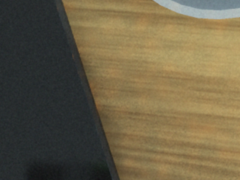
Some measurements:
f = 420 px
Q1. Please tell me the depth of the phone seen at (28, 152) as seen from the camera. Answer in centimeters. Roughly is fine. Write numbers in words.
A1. Eighteen centimetres

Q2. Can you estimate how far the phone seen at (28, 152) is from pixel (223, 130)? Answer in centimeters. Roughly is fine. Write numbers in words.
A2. Nine centimetres

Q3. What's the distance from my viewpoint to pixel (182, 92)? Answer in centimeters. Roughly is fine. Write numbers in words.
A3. Eighteen centimetres

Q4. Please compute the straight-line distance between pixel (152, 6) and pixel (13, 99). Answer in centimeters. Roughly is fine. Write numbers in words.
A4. Seven centimetres

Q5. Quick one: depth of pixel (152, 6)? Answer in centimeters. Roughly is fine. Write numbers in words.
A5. Eighteen centimetres

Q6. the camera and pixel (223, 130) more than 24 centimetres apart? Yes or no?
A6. No

